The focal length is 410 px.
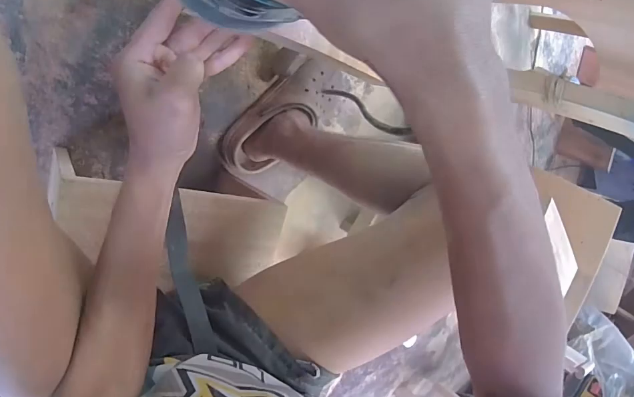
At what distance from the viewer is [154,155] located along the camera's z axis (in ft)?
0.852

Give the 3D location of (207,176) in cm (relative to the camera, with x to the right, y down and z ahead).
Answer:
(-18.3, -3.9, 67.9)

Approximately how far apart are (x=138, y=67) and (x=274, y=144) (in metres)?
0.411

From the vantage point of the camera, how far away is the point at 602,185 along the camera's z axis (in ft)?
5.615

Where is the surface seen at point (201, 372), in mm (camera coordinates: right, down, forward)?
(-90, 138, 298)

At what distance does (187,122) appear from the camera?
25.3 centimetres

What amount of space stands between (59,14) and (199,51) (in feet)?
1.182

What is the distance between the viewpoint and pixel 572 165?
5.323 feet

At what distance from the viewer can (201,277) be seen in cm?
51.7

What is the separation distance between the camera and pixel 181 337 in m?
0.373

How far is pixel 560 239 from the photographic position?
0.607 metres

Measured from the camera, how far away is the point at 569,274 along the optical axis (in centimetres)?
71.9

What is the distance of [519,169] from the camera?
0.539ft

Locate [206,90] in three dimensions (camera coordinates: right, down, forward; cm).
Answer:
(-17.3, -17.9, 63.8)
